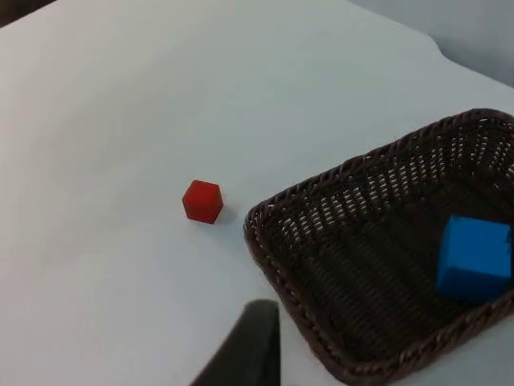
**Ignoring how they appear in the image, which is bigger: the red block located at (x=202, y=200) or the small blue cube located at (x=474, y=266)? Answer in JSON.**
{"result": "small blue cube"}

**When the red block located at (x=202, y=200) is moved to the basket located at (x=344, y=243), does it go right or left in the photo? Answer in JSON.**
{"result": "right"}

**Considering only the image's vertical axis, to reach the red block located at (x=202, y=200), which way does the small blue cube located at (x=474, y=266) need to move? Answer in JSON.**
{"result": "up"}

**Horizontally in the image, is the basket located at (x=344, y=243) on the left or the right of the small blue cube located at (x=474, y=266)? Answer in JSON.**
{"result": "left"}

